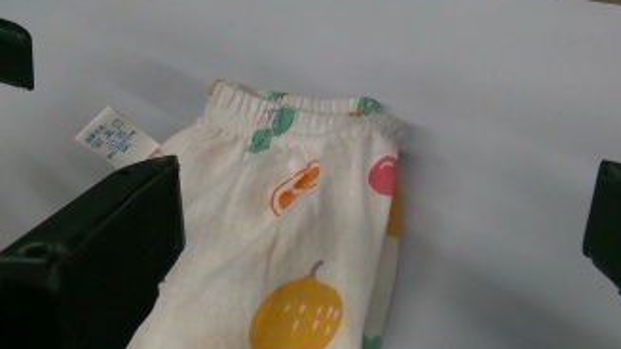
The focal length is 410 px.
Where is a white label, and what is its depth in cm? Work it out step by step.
Location: (114, 137)
Opposite edges: (105, 159), (133, 123)
Size in pixels = sqrt((133 - 105)^2 + (159 - 123)^2) = 46 px
Real size: about 2.0 cm
Depth = focal length * real size / size in pixels = 410 * 2.0 / 46 = 17.8 cm
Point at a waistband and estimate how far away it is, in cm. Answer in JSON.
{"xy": [301, 114], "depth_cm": 18.5}
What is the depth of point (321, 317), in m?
0.141
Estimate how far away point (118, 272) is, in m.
0.063
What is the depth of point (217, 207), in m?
0.173
